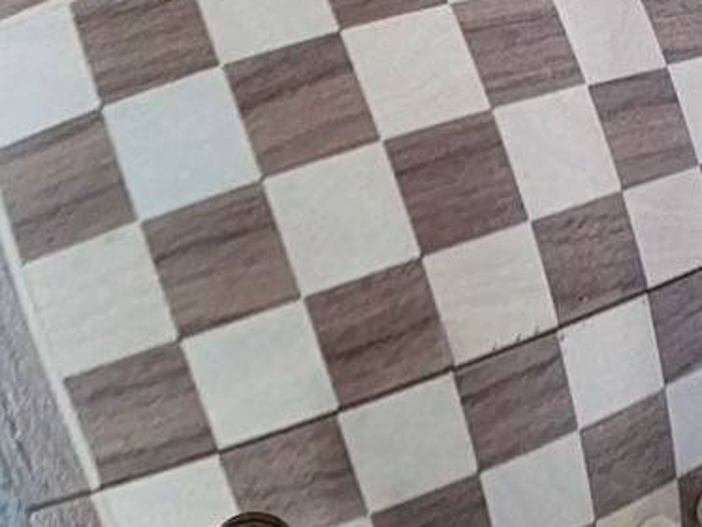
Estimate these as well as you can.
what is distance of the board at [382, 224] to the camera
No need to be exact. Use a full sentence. The distance between the lens and the board at [382, 224] is 156 millimetres.
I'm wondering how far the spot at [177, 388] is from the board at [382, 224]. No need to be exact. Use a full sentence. Taking depth into account, the board at [382, 224] and the spot at [177, 388] are 63 millimetres apart.
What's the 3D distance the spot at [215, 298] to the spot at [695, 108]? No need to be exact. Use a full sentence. Taking depth into account, the spot at [215, 298] and the spot at [695, 108] are 148 millimetres apart.
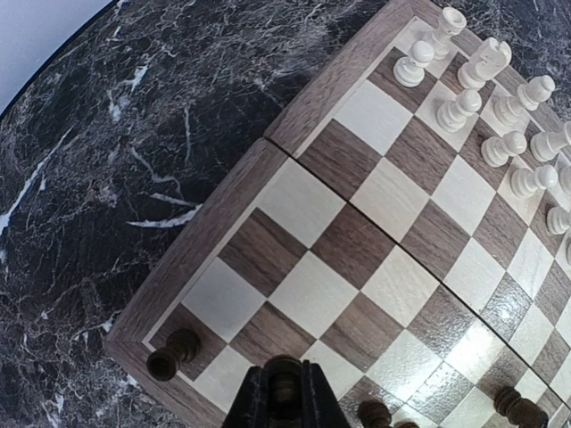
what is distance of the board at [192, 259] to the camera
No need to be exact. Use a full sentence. The distance between the lens and the board at [192, 259] is 141 millimetres.
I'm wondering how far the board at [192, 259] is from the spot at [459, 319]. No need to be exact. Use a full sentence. Taking depth into account, the spot at [459, 319] and the board at [192, 259] are 136 millimetres apart.
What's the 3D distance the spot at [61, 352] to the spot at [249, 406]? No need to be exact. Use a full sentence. Taking depth into account, the spot at [61, 352] and the spot at [249, 406] are 187 millimetres apart.
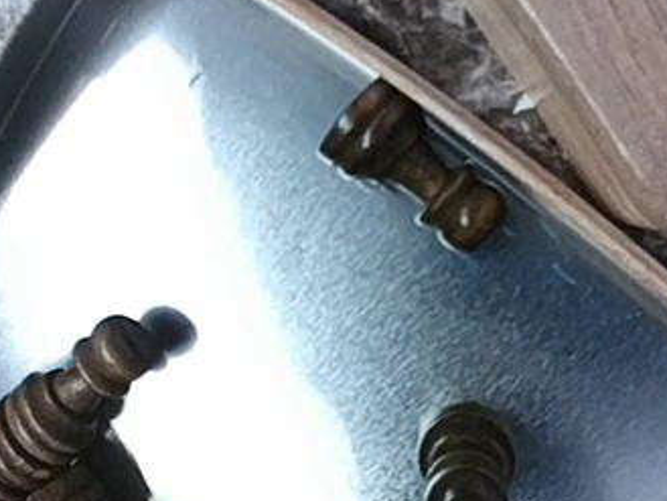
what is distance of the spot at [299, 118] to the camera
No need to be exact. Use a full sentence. The distance between the lens and the spot at [299, 118] is 110 millimetres.
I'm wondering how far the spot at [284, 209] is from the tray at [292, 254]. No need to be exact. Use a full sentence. Taking depth into account, the tray at [292, 254] and the spot at [284, 209] are 7 millimetres apart.
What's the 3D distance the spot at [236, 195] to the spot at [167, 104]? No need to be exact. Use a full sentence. Taking depth into account, the spot at [236, 195] and the spot at [167, 104] are 20 millimetres apart.
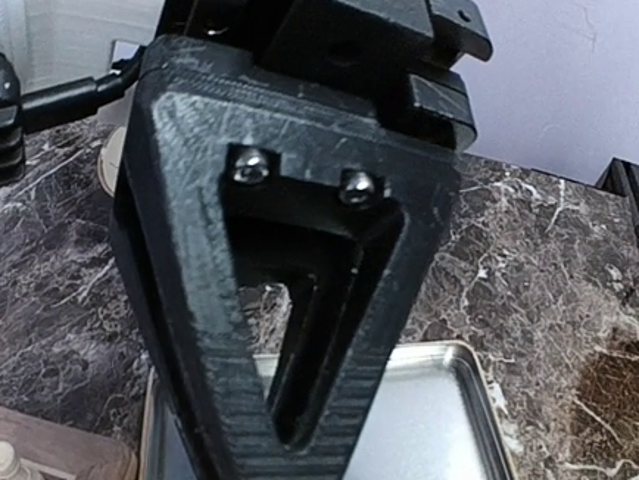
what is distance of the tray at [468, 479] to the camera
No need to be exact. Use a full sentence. The distance between the lens and the tray at [468, 479] is 209 millimetres.
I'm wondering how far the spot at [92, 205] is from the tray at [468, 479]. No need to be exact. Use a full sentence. Taking depth into account, the tray at [468, 479] and the spot at [92, 205] are 324 millimetres apart.
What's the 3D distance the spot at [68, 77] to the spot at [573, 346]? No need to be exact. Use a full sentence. Taking depth into account, the spot at [68, 77] and the spot at [573, 346] are 290 millimetres apart.
